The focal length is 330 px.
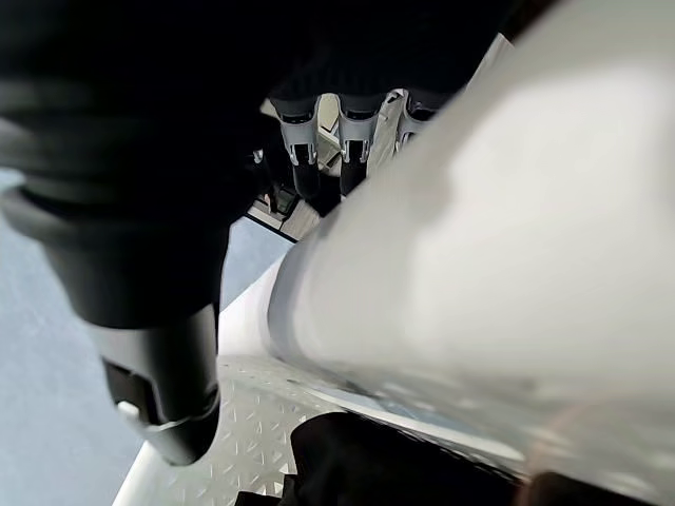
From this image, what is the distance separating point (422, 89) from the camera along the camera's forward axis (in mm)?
79

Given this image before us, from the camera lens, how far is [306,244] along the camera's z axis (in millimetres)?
93

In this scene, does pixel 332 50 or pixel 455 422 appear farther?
pixel 455 422

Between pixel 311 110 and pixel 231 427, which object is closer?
pixel 311 110

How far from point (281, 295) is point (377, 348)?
0.043m

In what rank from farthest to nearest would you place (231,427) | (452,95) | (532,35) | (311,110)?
1. (231,427)
2. (311,110)
3. (452,95)
4. (532,35)

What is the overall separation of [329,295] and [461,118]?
44mm

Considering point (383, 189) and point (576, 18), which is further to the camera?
point (383, 189)

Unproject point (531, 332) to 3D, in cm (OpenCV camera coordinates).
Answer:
(2.6, 0.8, 4.2)

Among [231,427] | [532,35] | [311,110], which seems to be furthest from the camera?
[231,427]

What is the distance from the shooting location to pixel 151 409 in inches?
2.65

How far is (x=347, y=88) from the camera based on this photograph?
79mm

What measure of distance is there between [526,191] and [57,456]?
462 millimetres

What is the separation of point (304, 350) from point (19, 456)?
16.12 inches

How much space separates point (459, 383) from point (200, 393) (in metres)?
0.053

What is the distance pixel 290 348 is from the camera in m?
0.101

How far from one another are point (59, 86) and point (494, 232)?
53 millimetres

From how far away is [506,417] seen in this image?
0.068 meters

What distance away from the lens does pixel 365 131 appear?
160mm

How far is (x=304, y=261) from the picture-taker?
90 millimetres

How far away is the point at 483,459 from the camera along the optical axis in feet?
0.327

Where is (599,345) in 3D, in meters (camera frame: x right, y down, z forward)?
(0.031, 0.009, 0.037)

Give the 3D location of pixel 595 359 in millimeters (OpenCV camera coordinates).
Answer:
(32, 11, 39)
